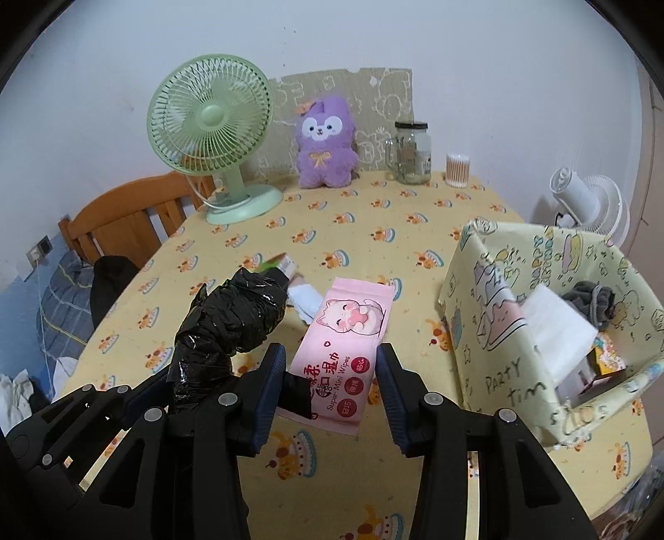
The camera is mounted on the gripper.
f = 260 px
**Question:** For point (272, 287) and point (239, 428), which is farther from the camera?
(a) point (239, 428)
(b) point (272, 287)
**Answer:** b

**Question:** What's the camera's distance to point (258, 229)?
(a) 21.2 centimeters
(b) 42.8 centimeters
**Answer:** b

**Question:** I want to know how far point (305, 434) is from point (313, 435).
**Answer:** 0.7 centimeters.

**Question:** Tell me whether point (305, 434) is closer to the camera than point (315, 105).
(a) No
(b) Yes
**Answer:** b

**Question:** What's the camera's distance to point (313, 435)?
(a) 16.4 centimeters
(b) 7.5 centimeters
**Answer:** a

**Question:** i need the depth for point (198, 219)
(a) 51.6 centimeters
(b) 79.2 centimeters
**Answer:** a

